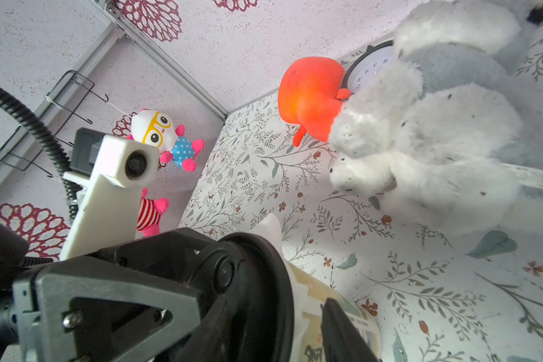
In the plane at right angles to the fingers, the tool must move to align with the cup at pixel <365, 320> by 78 mm right and 97 mm down.
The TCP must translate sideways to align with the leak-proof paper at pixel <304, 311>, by 13 mm right.
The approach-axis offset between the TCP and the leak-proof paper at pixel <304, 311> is 8 mm.
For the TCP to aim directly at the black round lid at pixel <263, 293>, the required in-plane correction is 7 mm left and 1 mm up.
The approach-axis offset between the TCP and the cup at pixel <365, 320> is 62 mm.
